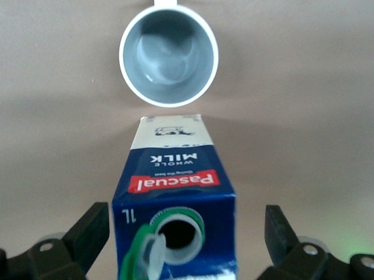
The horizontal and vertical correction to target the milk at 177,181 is 0.5cm left and 2.8cm up.
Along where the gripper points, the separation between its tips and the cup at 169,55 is 15.8cm.
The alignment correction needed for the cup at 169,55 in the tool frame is 3.1cm left and 12.2cm up.
